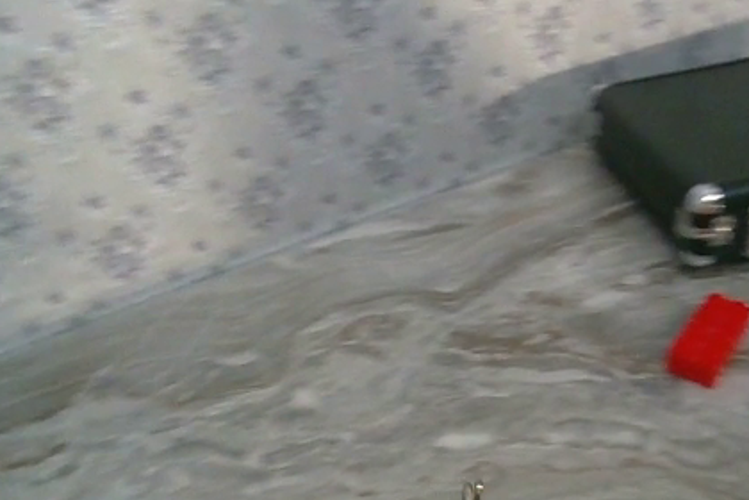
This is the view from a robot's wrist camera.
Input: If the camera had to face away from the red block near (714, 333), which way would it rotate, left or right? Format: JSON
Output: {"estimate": "left"}
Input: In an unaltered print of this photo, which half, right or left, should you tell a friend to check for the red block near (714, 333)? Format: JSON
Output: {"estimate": "right"}
